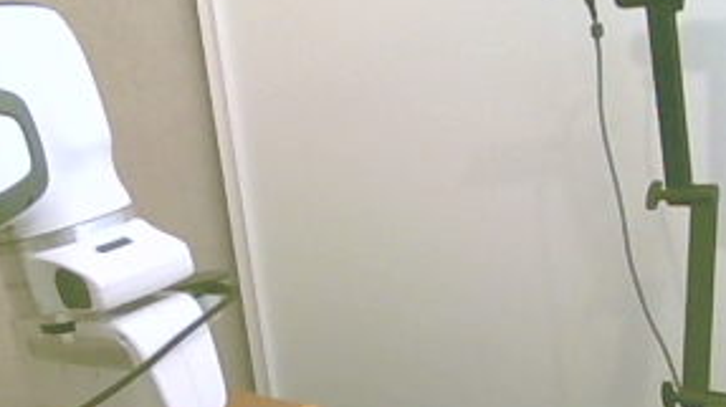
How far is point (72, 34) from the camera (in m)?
0.573
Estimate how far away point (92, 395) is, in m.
0.608
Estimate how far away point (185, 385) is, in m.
0.536
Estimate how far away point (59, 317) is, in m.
0.585
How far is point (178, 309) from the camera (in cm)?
54.4
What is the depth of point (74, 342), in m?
0.610
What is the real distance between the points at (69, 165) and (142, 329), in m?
0.106
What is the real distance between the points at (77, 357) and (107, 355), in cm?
3.9
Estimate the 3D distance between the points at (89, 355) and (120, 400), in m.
0.038
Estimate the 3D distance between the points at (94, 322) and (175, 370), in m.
0.055
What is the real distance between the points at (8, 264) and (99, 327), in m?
0.072
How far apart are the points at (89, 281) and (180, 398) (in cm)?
7.9
